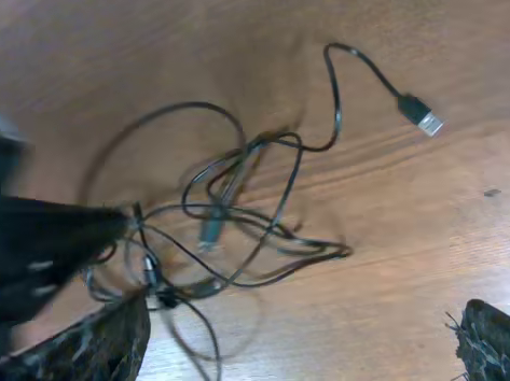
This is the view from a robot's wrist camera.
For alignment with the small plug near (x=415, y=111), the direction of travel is right.
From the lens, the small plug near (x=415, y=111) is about 267 mm away.
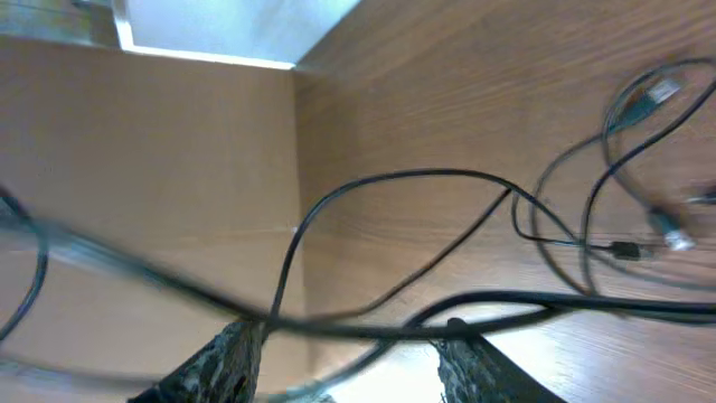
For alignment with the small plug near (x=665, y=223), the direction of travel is right.
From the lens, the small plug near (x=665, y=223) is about 272 mm away.
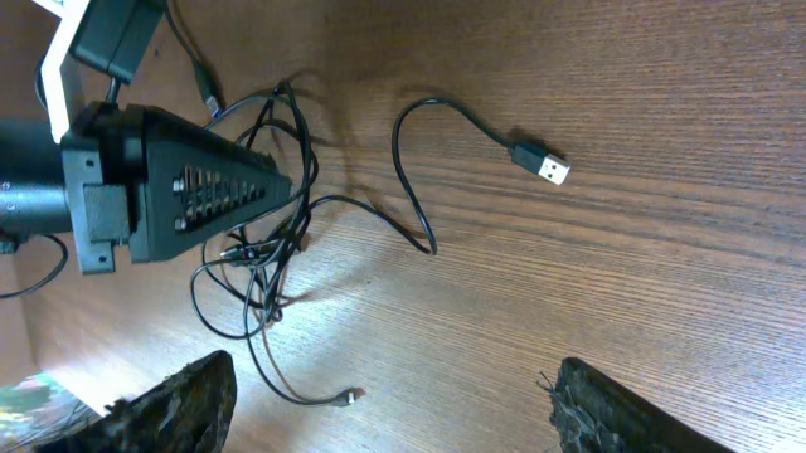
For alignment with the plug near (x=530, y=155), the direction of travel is right.
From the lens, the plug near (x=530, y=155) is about 216 mm away.
